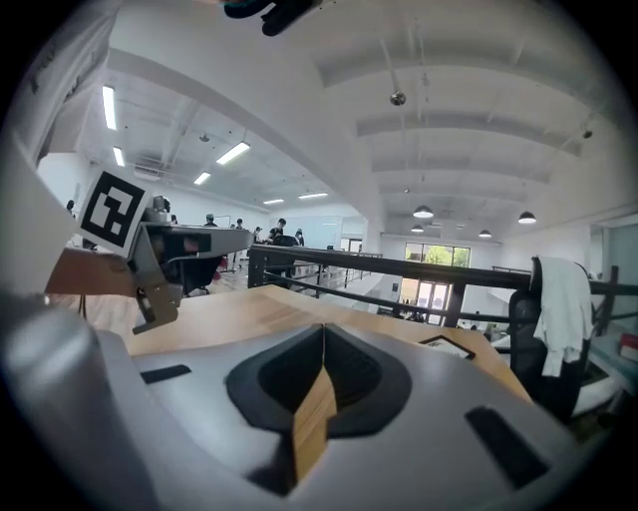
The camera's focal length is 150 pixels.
Operator: Estimate depth: the black railing at x=399, y=266.
Robot: 0.72 m.
Operator: I want to know how far pixel x=438, y=176 is from the camera.
Robot: 3.29 m.
Operator: Is distance camera to pixel x=225, y=135 smaller than 1.4 m?
Robot: No.
Operator: Check: pixel x=359, y=130 nearer than 5.3 m to camera?
Robot: Yes.
Operator: Find the depth of pixel x=413, y=166.
Robot: 3.35 m.
Operator: Pixel x=351, y=317 is it farther from camera than pixel x=426, y=179?
Robot: No.
Operator: Estimate how far from the lens pixel x=450, y=178 is.
Robot: 3.19 m.
